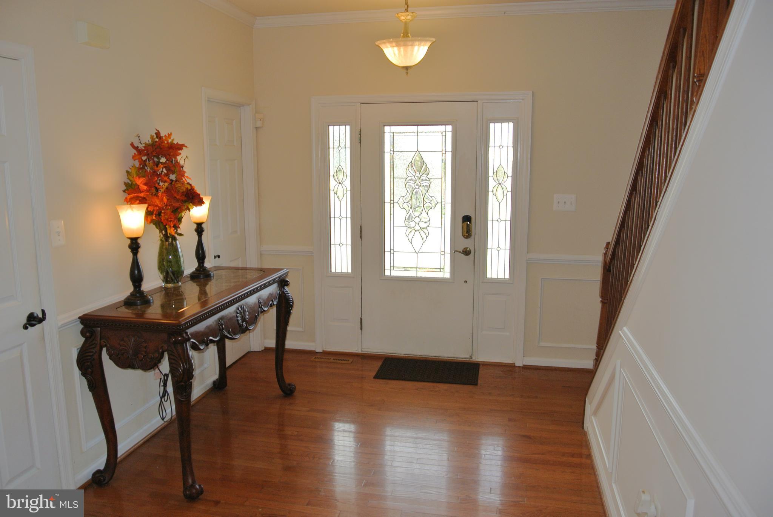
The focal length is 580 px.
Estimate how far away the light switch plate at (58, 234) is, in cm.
268.5
